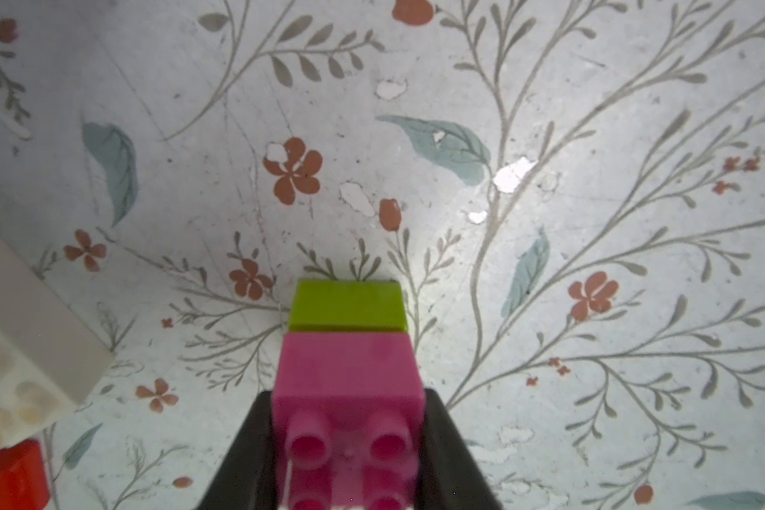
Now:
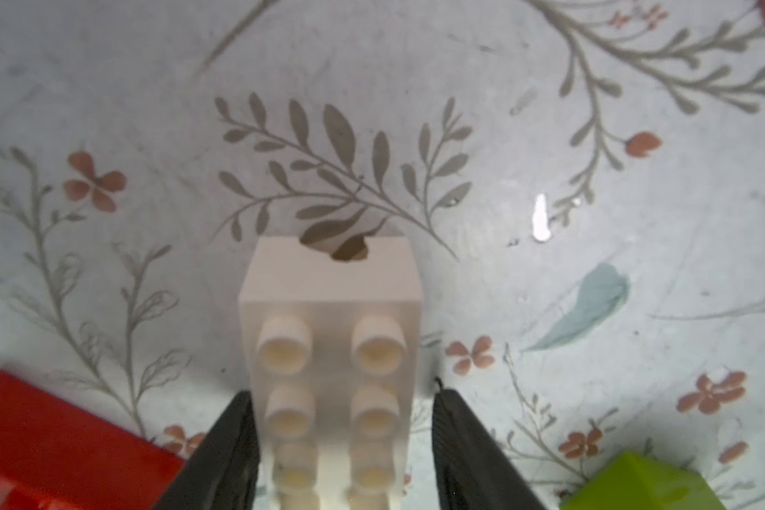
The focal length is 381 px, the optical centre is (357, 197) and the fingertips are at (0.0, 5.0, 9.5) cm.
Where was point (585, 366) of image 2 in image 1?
[168, 211]
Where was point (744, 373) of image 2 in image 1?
[296, 138]
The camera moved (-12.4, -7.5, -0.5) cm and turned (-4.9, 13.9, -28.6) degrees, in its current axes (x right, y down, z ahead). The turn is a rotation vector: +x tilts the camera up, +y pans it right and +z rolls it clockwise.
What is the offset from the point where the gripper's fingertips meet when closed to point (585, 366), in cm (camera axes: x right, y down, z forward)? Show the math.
In image 1: (168, 211)
Lens distortion: small
Without the rotation = (168, 211) rotated by (4.9, -13.9, 28.6) degrees = (64, 45)
Shift in x = 64 − 585 = -521 px
Pixels from centre = 64 − 357 = -293 px
Depth = (focal length × move right − pixels from centre × move ahead) ÷ shift = (381 × (-12.4) − (-293) × (-0.5)) ÷ (-521) = (-4724.4 − 146.5) ÷ (-521) = -4870.9 ÷ (-521) = 9.3 cm
Right of the camera ≈ 5.6 cm
Down from the camera ≈ 3.9 cm
From the fingertips = (right, down, depth) − fingertips = (5.6, 3.9, 9.3) − (0.0, 5.0, 9.5) = (5.6, -1.1, -0.2) cm
Would the fingertips close on that exact spot? no
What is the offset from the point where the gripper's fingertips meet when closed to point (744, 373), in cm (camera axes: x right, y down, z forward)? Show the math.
In image 1: (296, 138)
Lens distortion: small
Without the rotation = (296, 138) rotated by (4.9, -13.9, 28.6) degrees = (245, 53)
Shift in x = 245 − 744 = -499 px
Pixels from centre = 245 − 357 = -112 px
Depth = (focal length × move right − pixels from centre × move ahead) ÷ shift = (381 × (-12.4) − (-112) × (-0.5)) ÷ (-499) = (-4724.4 − 56) ÷ (-499) = -4780.4 ÷ (-499) = 9.6 cm
Right of the camera ≈ 9.8 cm
Down from the camera ≈ 4.2 cm
From the fingertips = (right, down, depth) − fingertips = (9.8, 4.2, 9.6) − (0.0, 5.0, 9.5) = (9.8, -0.8, 0.1) cm
Would the fingertips close on that exact spot? no
